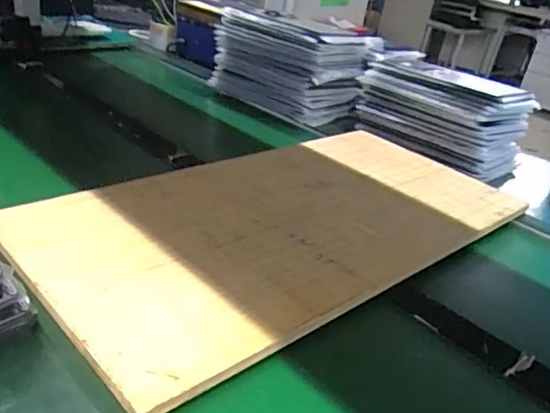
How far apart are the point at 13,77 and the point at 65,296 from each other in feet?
2.83

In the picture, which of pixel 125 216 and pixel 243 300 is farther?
pixel 125 216

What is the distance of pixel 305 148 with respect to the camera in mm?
941

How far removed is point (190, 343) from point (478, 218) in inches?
19.68

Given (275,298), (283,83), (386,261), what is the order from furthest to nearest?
(283,83)
(386,261)
(275,298)

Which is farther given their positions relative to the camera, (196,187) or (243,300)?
(196,187)

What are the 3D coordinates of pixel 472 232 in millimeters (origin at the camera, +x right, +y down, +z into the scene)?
(274, 36, 747)

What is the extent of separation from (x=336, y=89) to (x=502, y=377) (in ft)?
2.37

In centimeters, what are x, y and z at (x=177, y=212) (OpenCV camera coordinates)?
(-12.3, 0.8, 66.2)

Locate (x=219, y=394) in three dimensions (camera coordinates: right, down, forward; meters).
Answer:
(-0.047, 0.160, 0.441)

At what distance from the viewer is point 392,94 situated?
102.4 cm

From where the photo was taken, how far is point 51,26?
1.35 metres

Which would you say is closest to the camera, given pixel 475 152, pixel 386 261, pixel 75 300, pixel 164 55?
pixel 75 300

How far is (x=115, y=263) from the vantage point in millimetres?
547

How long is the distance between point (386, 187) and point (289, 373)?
0.42 meters

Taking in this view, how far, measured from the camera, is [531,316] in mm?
682

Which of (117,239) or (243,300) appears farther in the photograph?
(117,239)

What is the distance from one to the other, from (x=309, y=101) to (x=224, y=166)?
340 millimetres

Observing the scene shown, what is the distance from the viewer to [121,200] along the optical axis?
666 mm

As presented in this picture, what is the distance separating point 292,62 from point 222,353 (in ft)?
2.43

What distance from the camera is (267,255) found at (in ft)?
1.99

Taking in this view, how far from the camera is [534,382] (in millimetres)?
515

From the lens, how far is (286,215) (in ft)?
2.30
